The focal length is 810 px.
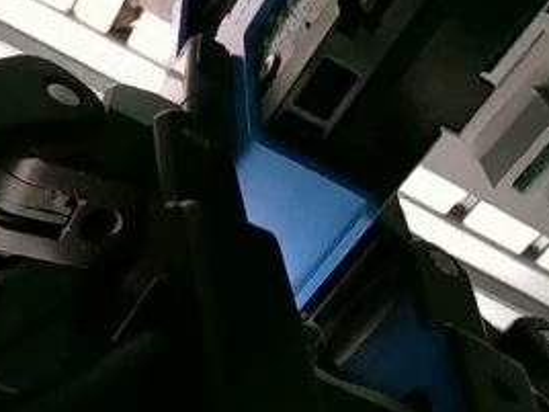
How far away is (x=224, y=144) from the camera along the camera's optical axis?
12.2cm

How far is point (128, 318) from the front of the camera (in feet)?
0.322

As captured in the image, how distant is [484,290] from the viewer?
1.223 ft

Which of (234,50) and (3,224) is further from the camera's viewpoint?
(234,50)

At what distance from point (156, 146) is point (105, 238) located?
16 mm

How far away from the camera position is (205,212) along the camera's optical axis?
9.8 cm

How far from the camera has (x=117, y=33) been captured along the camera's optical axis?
1.004 feet

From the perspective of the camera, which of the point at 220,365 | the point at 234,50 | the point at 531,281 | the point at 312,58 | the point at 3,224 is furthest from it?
the point at 531,281

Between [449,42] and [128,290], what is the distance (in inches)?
2.30

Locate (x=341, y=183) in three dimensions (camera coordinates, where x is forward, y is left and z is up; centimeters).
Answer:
(12.9, -1.0, 0.4)

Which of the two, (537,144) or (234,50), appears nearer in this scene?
(234,50)

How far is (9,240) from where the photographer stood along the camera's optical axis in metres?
0.102

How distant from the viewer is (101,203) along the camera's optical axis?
4.23 inches

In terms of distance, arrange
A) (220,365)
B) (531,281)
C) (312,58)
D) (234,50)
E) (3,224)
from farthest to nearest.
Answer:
(531,281) → (234,50) → (312,58) → (3,224) → (220,365)

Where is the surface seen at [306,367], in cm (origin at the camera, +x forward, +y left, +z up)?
(8.3, -0.3, -1.6)

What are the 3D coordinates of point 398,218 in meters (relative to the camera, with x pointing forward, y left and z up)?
(0.139, -0.021, -0.002)

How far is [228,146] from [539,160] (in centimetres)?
20.8

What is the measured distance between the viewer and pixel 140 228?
0.364ft

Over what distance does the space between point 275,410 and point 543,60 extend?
26.3 cm

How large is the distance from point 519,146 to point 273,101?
7.75 inches

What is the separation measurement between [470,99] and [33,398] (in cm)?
8.1

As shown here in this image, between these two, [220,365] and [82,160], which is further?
[82,160]

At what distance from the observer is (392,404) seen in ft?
0.317
